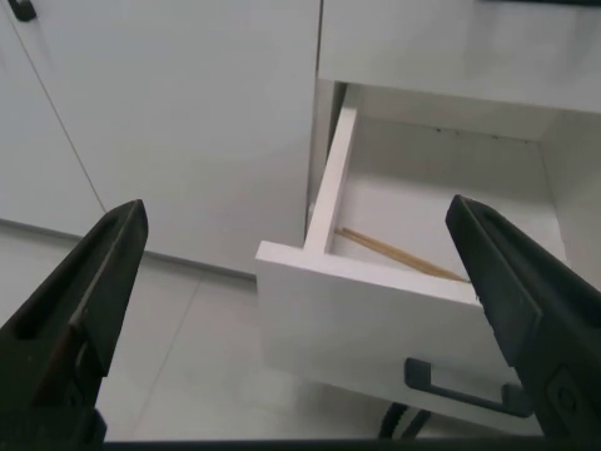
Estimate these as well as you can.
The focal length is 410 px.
the chopsticks @ <402, 256> depth (from camera) = 52.3 cm
depth reading for the point at <114, 21> = 45.3 cm
depth gap the point at <306, 99> vs the point at <580, 24> = 10.4 cm
depth to the point at <215, 145> = 55.9 cm
the point at <189, 171> z distance from camera = 60.5 cm
the point at <226, 256> distance from viewpoint = 74.3 cm
